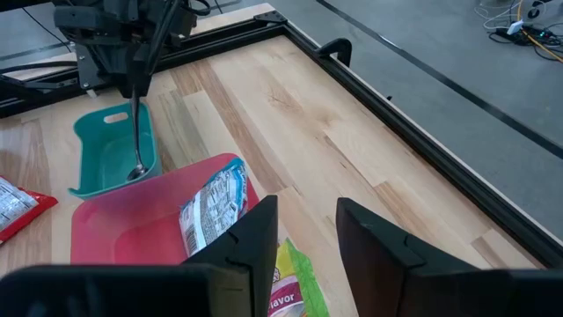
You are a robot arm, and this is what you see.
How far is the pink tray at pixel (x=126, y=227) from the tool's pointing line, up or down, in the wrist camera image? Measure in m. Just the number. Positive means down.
0.147
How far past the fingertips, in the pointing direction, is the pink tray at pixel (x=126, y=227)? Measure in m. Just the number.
0.205
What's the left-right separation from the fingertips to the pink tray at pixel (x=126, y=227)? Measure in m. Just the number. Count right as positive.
-0.203
